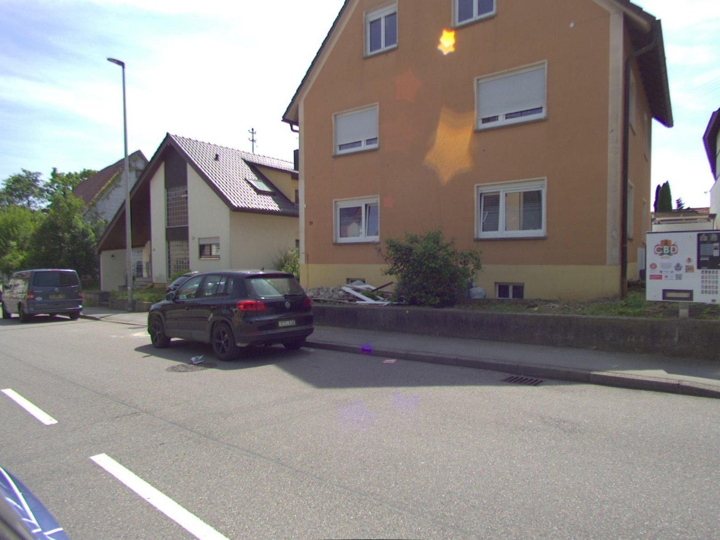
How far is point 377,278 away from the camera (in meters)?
13.9

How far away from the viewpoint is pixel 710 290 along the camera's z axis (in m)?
6.27

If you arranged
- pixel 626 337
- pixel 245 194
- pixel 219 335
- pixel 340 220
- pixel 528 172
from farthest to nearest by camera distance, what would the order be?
pixel 245 194, pixel 340 220, pixel 528 172, pixel 219 335, pixel 626 337

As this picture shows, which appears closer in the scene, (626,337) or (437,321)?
(626,337)

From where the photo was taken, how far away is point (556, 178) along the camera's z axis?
10.7 meters

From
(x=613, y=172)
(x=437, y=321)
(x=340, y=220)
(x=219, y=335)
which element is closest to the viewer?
(x=219, y=335)

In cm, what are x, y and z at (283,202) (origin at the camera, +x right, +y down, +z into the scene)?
(-396, -340, 2350)

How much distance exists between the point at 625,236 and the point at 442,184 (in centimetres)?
473

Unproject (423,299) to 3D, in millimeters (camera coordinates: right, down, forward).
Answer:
(1494, 675, 10515)

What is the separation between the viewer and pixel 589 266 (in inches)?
405

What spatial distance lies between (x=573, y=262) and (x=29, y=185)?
83022mm

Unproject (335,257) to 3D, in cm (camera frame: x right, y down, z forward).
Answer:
(-82, -40, 1493)

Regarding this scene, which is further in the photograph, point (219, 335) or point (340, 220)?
point (340, 220)

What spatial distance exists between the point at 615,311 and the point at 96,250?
29.1 metres

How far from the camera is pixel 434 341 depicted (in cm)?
884

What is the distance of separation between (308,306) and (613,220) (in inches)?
278

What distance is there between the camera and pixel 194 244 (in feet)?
73.5

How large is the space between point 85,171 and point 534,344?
3302 inches

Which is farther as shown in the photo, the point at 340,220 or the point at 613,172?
the point at 340,220

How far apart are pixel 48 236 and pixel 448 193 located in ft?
97.9

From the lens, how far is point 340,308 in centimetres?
1102

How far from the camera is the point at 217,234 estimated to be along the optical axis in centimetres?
2128

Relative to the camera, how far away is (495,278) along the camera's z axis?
11661mm
